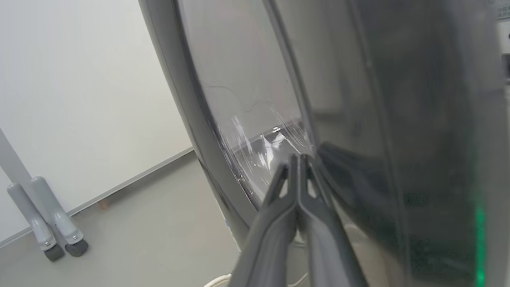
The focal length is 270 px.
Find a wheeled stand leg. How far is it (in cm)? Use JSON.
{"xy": [54, 252], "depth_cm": 88.7}
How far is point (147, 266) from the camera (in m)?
0.79
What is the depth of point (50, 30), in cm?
83.3
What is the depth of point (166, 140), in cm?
116.2
